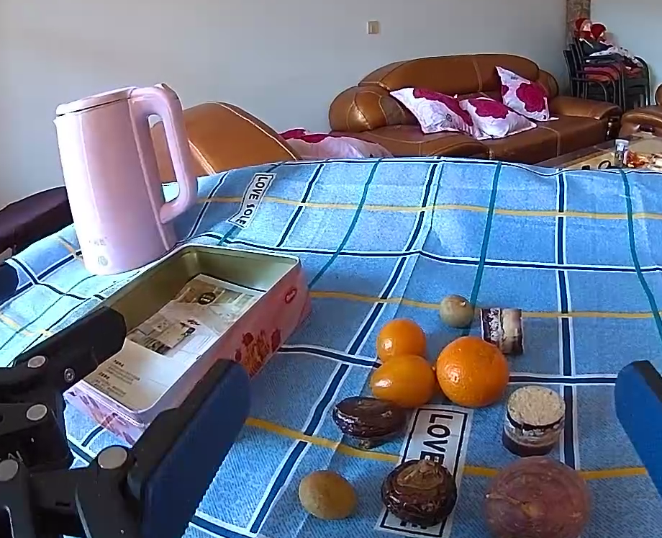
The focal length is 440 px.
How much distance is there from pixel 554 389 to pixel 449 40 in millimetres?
3287

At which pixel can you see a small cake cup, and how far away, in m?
(534, 420), 0.206 m

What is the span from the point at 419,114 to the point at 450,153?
0.386m

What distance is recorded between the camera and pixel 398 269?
1.387 feet

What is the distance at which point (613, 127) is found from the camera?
277.7cm

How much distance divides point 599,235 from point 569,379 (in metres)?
0.213

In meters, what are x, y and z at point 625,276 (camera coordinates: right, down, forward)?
(0.268, 0.012, 0.342)

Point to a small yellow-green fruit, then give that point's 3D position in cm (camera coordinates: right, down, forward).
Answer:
(326, 494), at (-0.7, 11.2, 20.2)

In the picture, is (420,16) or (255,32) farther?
(420,16)

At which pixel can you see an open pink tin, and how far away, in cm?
(275, 330), 34.5 cm

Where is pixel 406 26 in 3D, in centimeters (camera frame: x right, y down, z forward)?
(45.7, -167.8, 270.8)

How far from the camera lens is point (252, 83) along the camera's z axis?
2376 millimetres

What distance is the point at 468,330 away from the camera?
12.99 inches

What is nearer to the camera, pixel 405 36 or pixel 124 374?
pixel 124 374

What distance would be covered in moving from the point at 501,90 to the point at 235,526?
127.58 inches

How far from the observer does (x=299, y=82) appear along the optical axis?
8.233ft

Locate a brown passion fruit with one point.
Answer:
(536, 505)

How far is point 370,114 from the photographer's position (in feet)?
8.005

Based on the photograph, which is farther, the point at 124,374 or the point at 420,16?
the point at 420,16

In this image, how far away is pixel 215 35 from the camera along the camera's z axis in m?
2.155

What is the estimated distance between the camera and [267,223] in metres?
0.547
